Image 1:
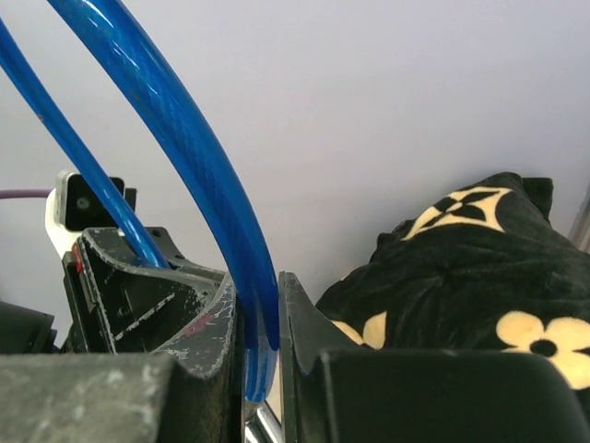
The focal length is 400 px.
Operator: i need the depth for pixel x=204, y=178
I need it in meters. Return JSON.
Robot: {"result_m": 0.094}
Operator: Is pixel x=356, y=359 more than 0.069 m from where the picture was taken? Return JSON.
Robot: {"result": false}
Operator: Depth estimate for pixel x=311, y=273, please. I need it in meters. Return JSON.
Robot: {"result_m": 0.704}
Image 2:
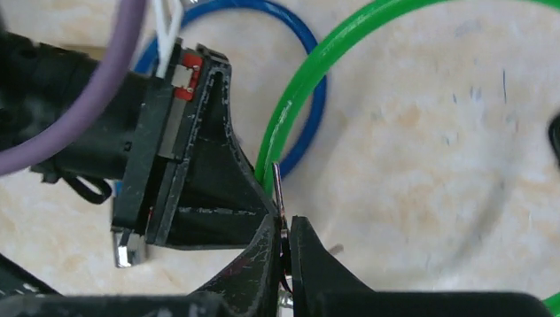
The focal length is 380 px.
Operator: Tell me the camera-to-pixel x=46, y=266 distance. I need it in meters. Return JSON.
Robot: {"result_m": 0.356}
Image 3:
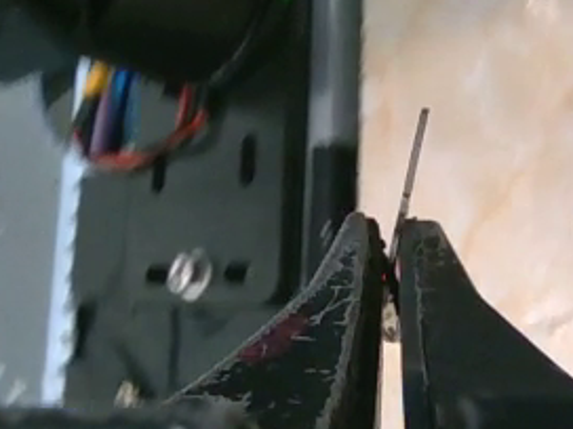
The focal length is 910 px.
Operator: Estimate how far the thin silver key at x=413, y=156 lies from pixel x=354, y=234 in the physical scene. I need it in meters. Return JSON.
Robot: {"result_m": 0.128}
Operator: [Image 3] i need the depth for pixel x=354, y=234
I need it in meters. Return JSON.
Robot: {"result_m": 0.134}
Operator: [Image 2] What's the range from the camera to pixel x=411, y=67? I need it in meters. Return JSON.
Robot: {"result_m": 0.309}
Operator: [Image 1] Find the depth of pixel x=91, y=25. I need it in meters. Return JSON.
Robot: {"result_m": 0.079}
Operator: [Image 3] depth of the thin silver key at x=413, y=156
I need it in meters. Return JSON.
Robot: {"result_m": 0.258}
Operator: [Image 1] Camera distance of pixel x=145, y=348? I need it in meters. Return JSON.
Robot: {"result_m": 0.214}
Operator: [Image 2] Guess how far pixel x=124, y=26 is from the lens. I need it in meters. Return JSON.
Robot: {"result_m": 0.112}
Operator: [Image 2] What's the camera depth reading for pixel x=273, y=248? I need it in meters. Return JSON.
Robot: {"result_m": 0.105}
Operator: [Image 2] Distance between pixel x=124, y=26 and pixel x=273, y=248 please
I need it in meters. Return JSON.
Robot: {"result_m": 0.076}
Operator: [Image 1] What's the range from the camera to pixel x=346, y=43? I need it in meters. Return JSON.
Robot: {"result_m": 0.510}
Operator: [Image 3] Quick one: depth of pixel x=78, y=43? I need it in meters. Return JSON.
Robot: {"result_m": 0.237}
